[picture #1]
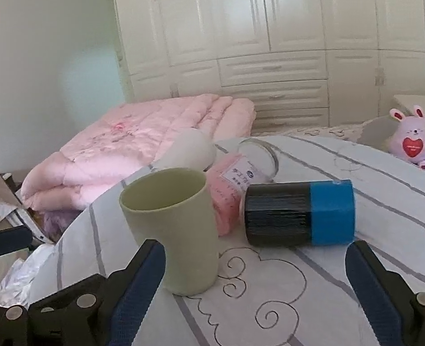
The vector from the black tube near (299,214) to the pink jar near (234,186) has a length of 8cm.
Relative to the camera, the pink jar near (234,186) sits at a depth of 30cm.
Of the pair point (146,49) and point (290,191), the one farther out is point (146,49).
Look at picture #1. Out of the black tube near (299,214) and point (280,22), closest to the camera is the black tube near (299,214).
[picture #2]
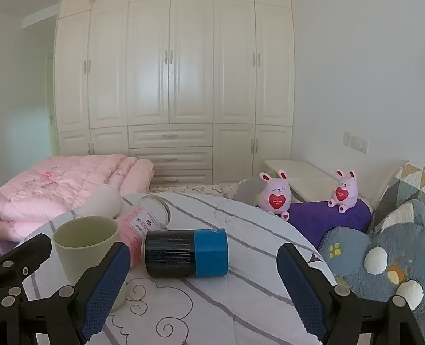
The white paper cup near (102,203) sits 38cm from the camera.
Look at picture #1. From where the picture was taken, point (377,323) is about 7cm away.
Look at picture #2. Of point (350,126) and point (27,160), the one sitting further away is point (27,160).
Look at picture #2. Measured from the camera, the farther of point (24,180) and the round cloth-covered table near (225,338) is point (24,180).
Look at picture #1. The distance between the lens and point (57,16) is 239cm.
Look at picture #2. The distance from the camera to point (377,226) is 64cm.
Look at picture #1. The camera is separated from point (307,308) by 20cm.
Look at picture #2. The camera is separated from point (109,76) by 181cm.
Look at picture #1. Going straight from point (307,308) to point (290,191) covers 11cm.
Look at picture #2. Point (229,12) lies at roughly 173cm from the camera.
